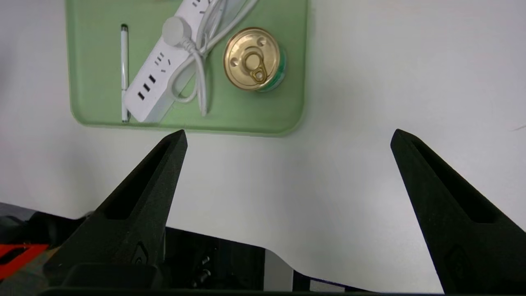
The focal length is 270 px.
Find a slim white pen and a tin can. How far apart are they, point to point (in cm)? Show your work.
Slim white pen: pixel (125, 112), depth ~ 39.0 cm
Tin can: pixel (254, 58), depth ~ 27.9 cm
Difference in the image plane ~ 19.9 cm
Depth difference = 39.0 - 27.9 = 11.1 cm
Straight-line distance = sqrt(difference in the image plane**2 + depth difference**2) = sqrt(19.9**2 + 11.1**2) = 22.8 cm
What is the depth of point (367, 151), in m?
0.283
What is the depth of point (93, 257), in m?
0.062
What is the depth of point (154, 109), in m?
0.346
